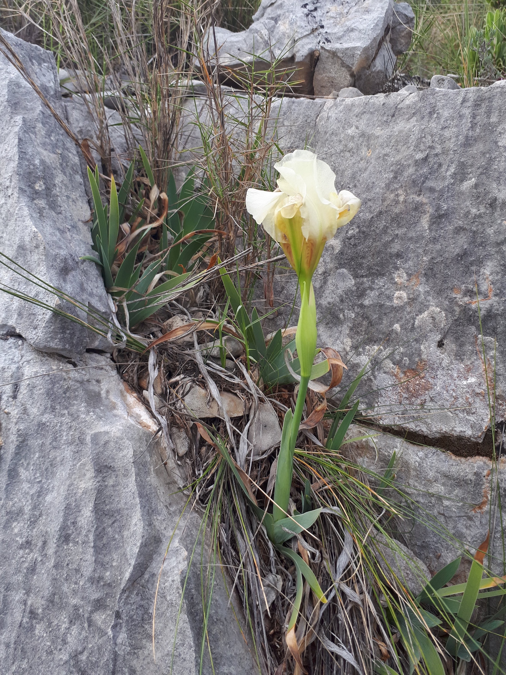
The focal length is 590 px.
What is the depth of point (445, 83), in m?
0.657
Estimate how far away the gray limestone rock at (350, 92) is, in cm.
69.6
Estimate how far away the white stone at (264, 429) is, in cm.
49.9
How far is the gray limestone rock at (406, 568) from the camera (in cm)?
46.6
